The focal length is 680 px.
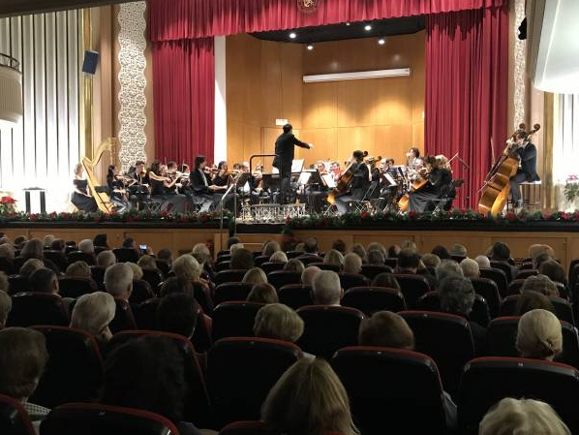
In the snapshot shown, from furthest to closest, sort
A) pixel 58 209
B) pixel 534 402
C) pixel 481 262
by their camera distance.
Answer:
pixel 58 209, pixel 481 262, pixel 534 402

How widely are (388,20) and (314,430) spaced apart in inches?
648

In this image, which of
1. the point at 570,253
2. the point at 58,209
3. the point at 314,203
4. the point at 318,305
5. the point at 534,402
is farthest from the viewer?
the point at 58,209

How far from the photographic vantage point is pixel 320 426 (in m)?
1.57

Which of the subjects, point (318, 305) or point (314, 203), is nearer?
point (318, 305)

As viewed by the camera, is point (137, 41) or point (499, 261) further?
point (137, 41)

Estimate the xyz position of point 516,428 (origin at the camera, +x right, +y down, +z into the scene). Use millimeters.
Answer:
(488, 453, 1441)

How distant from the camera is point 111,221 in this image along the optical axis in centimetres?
1172

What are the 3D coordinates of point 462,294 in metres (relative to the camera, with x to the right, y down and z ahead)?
(0.96, 0.42, 3.74)

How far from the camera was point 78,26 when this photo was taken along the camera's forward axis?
16018mm

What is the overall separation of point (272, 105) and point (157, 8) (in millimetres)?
4170

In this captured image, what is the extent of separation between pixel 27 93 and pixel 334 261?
12183mm

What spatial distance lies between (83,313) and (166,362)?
135 centimetres

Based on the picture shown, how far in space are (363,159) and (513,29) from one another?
4553 mm

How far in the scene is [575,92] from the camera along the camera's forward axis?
10522 mm

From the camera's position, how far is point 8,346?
2.14 metres

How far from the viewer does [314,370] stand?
1645mm

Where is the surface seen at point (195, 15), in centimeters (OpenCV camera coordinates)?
(-222, -474, 1612)

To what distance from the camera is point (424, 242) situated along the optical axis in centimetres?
973

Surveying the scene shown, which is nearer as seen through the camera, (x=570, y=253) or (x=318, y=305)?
(x=318, y=305)

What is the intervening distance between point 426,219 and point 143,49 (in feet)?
32.4

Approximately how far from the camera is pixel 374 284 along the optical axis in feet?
14.7

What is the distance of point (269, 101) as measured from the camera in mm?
19049
